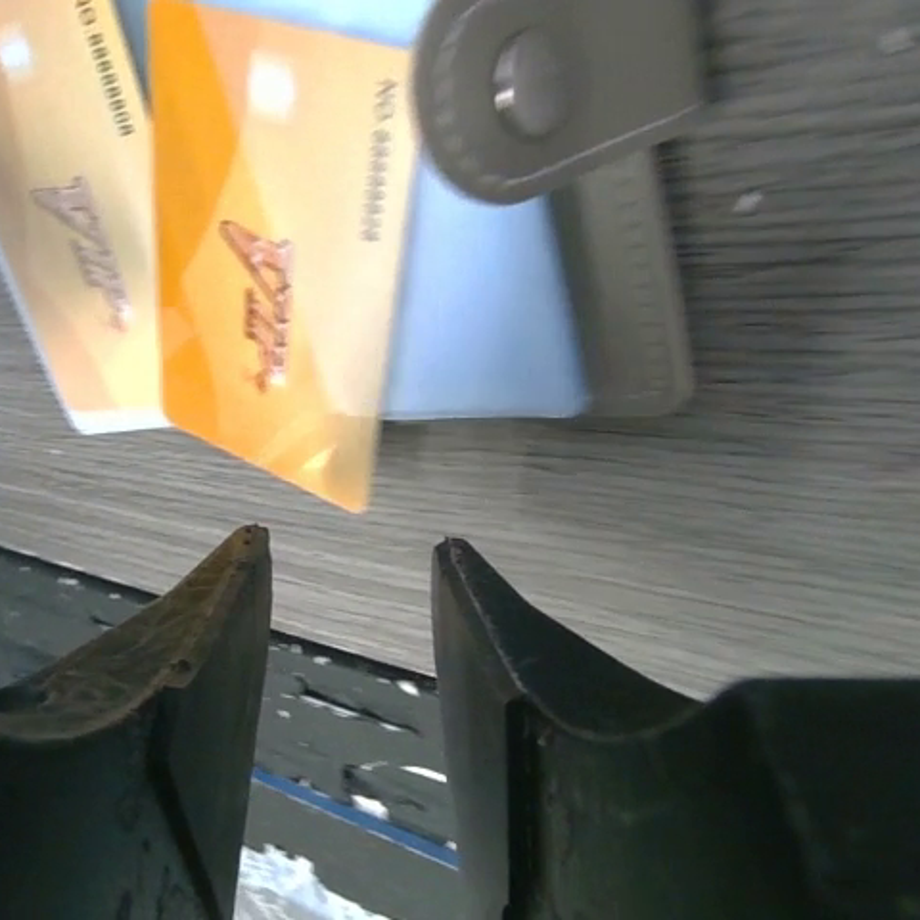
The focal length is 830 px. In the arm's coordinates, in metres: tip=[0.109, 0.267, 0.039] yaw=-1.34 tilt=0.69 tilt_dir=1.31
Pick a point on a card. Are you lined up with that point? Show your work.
Card: at (286, 142)
Spot straight below the gripper: (434, 484)
Offset right in the image ≈ -0.023 m
Offset up in the image ≈ 0.066 m
Image right, in the arm's axes = (cos(yaw), sin(yaw)) = (cos(-1.34), sin(-1.34)) = (0.229, -0.973)
Image up, in the arm's axes = (-sin(yaw), cos(yaw)) = (0.973, 0.229)
Move = offset right · image right + offset up · image up = -0.023 · (0.229, -0.973) + 0.066 · (0.973, 0.229) = (0.059, 0.037) m
New position = tip + move = (0.109, 0.267) + (0.059, 0.037) = (0.168, 0.304) m
Distance to move = √(0.059² + 0.037²) = 0.070 m
Lined up (within 0.02 m)? 0.070 ≥ 0.02, so no
